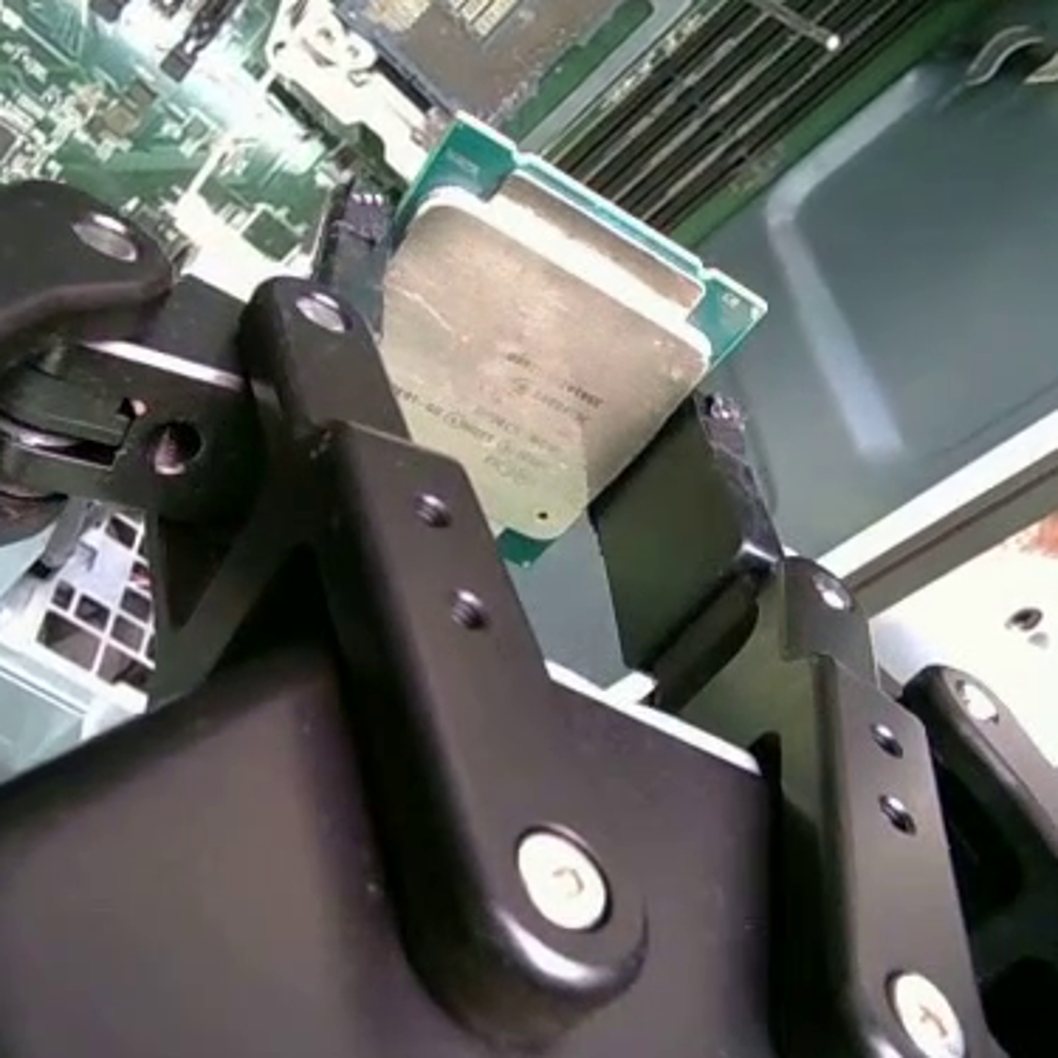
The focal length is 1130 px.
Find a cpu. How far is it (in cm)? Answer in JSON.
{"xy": [543, 345], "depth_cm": 14.4}
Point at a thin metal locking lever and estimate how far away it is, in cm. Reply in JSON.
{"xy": [777, 4], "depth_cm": 27.5}
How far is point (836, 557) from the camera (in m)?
0.205
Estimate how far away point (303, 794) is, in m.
0.073
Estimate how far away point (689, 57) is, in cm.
28.5
